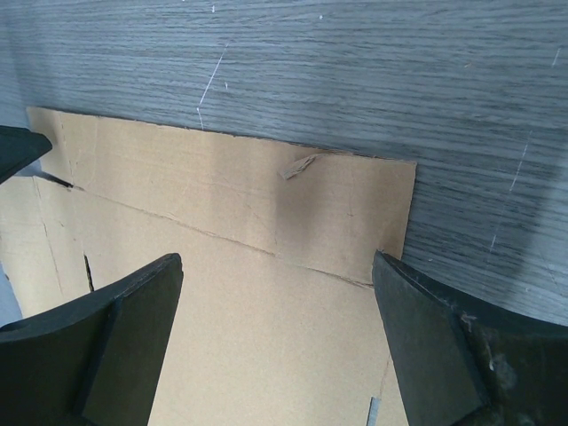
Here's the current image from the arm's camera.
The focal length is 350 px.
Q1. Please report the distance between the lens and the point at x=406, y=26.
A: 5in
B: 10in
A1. A: 5in

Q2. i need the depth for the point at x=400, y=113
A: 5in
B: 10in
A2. A: 5in

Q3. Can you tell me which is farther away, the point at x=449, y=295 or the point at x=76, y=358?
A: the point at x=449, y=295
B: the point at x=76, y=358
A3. A: the point at x=449, y=295

